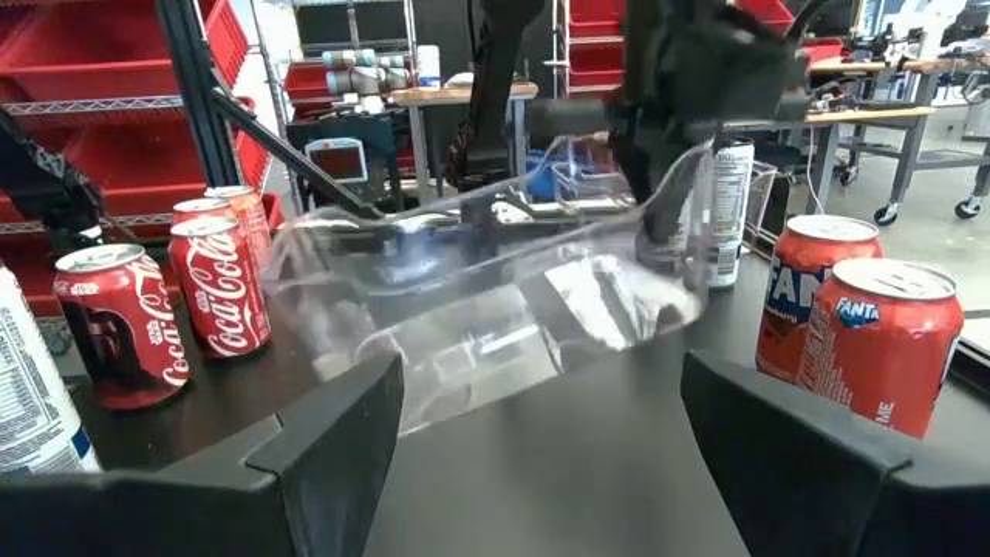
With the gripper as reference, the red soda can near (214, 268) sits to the left.
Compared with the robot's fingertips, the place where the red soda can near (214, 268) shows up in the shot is higher.
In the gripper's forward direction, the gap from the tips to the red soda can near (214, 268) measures 31.1 centimeters.
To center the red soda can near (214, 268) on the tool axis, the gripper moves 25.6 centimeters to the left and 8.5 centimeters down.
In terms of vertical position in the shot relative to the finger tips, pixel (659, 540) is further down.
